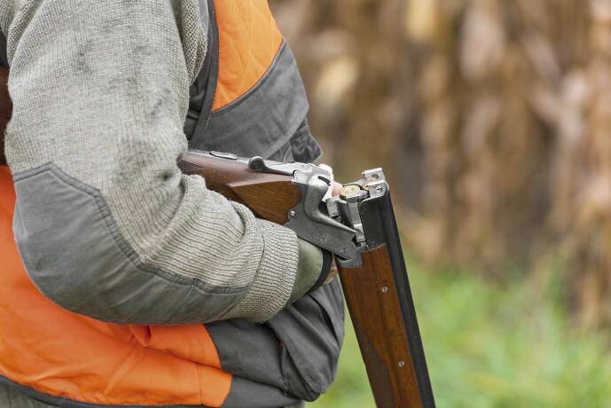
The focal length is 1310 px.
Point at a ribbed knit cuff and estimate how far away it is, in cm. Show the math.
Pixel: (270, 275)
Opposite edges: (254, 321), (287, 228)
Apparent span = sqrt((287 - 254)^2 + (321 - 228)^2) = 99 px
Physical span ≈ 9.2 cm
Depth = focal length * physical span / apparent span = 1310 * 9.2 / 99 = 121.7 cm
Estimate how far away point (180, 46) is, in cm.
113.2
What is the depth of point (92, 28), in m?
1.095
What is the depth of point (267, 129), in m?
1.277
